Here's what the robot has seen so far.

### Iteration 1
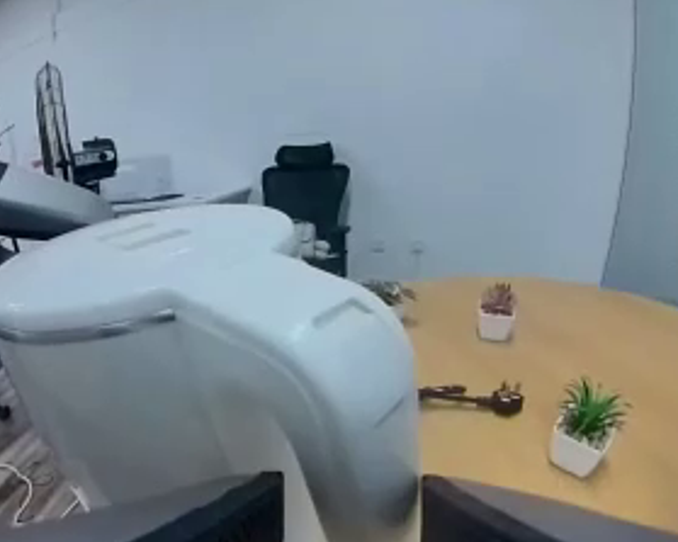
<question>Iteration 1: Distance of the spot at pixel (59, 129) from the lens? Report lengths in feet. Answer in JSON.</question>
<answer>{"result_ft": 3.9}</answer>

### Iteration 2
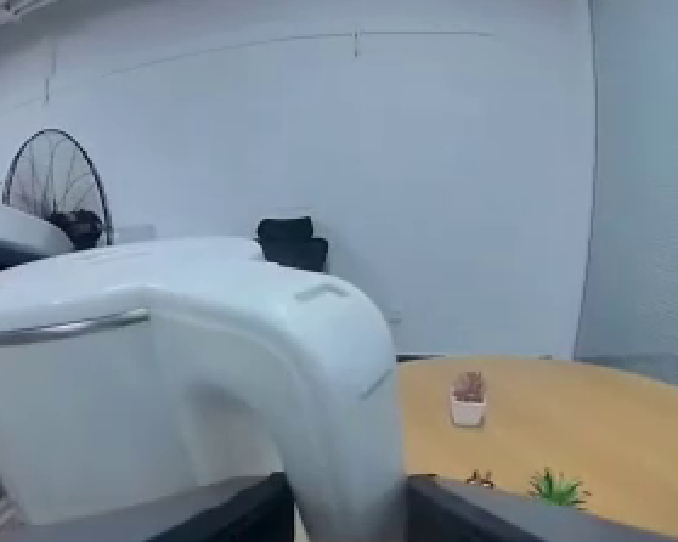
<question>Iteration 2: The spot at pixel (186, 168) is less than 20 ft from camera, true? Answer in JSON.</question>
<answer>{"result": true}</answer>
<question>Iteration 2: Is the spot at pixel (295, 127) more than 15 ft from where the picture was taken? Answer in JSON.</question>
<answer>{"result": false}</answer>
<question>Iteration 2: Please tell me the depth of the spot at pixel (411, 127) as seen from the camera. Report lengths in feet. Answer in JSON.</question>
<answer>{"result_ft": 6.9}</answer>
